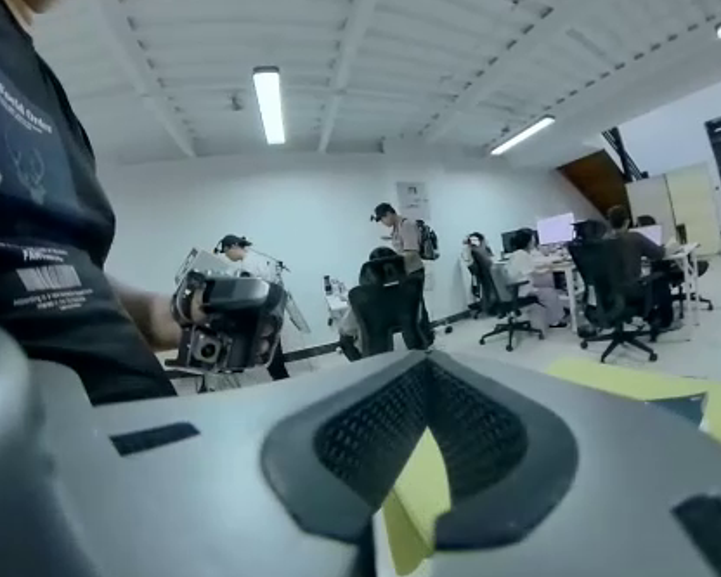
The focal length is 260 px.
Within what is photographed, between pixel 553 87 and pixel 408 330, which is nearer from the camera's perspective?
pixel 408 330

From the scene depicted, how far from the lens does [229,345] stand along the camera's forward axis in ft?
0.94

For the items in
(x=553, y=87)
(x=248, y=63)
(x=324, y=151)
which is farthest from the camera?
(x=324, y=151)

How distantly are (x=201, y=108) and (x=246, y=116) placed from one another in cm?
53.8

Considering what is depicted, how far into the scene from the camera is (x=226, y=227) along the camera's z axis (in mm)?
3317

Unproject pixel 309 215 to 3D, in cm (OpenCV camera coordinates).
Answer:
(-71.3, -95.7, 350.2)

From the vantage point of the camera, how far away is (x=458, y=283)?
3899 millimetres

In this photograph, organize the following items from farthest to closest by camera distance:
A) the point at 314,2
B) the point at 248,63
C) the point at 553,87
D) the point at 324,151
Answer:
the point at 324,151 → the point at 553,87 → the point at 248,63 → the point at 314,2

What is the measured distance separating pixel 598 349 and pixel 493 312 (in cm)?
113.6

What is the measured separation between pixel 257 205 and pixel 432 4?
3026 millimetres

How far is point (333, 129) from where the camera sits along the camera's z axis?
3263 millimetres

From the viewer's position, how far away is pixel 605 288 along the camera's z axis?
141.7 cm

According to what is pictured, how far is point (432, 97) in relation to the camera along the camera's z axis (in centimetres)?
252.4

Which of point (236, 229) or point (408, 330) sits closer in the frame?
point (408, 330)

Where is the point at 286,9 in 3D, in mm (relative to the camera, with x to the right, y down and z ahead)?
(-675, -1915, 1254)

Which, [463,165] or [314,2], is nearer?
[314,2]

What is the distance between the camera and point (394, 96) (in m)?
2.50

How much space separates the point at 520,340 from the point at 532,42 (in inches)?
119.02

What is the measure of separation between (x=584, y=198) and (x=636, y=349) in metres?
4.98

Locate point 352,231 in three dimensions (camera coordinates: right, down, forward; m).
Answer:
(-0.122, -0.781, 3.610)

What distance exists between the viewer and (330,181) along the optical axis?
3.53m

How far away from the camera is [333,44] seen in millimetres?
1652

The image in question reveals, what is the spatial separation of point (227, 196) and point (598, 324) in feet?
13.96
